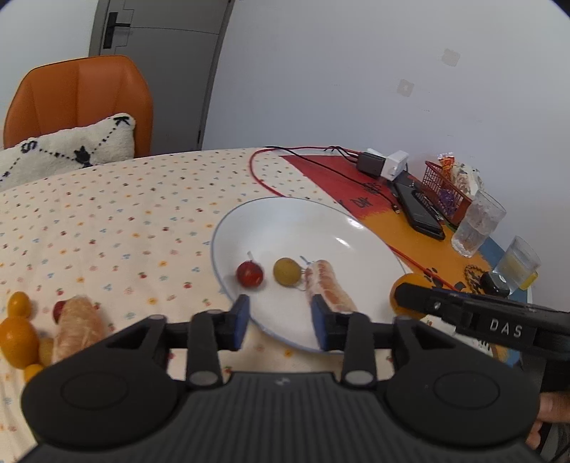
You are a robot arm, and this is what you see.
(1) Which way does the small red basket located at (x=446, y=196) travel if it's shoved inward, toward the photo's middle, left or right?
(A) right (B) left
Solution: B
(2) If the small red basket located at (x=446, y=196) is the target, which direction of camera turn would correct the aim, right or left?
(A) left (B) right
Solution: B
